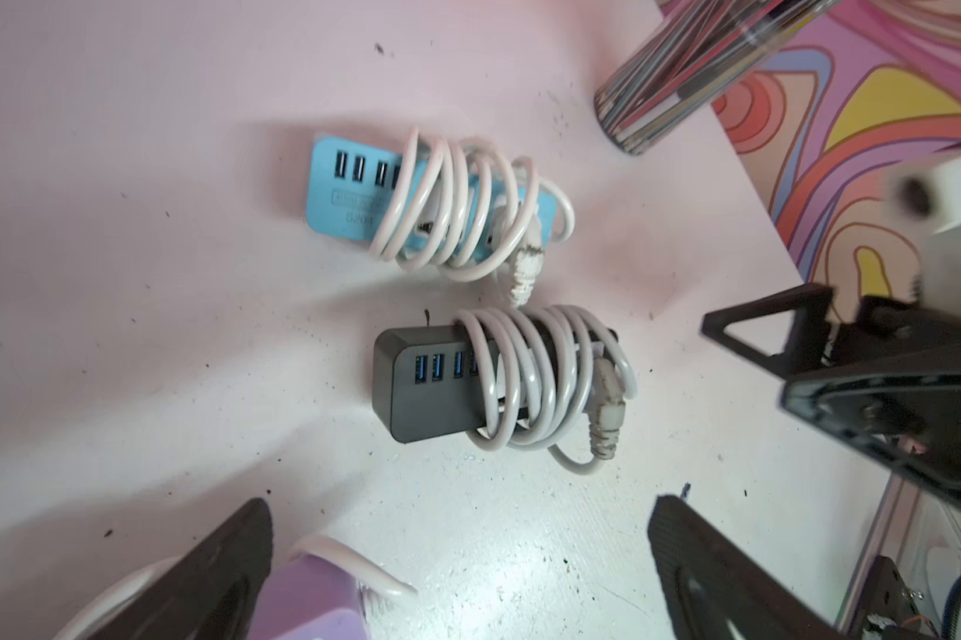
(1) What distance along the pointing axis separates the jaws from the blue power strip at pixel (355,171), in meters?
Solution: approximately 0.161 m
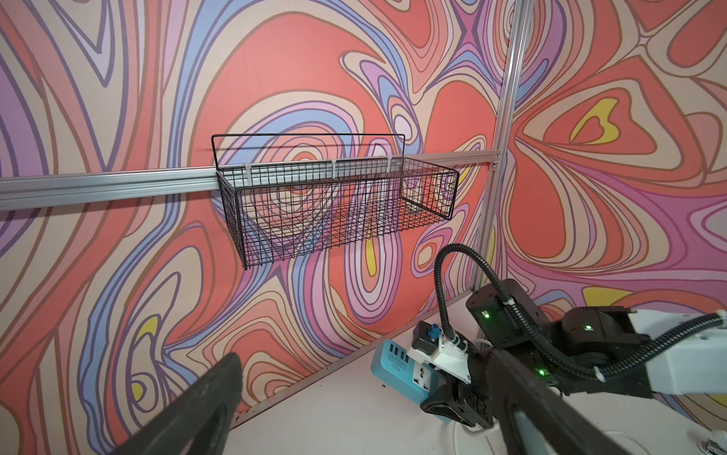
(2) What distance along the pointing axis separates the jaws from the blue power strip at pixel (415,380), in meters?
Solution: approximately 0.193 m
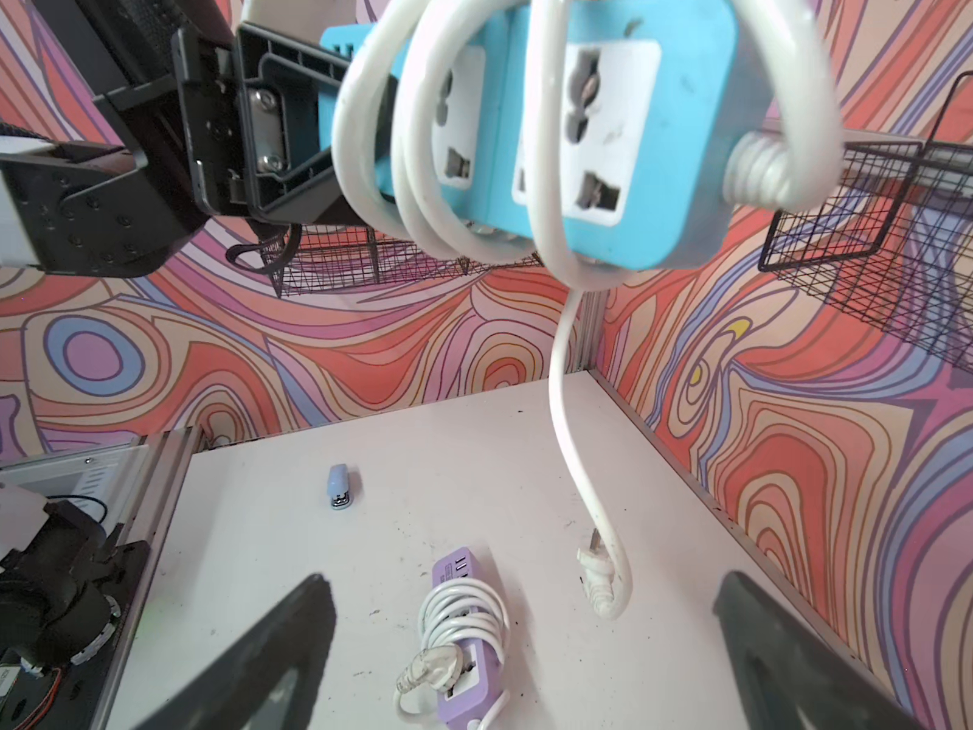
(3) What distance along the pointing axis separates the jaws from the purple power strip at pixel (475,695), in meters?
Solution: approximately 0.128 m
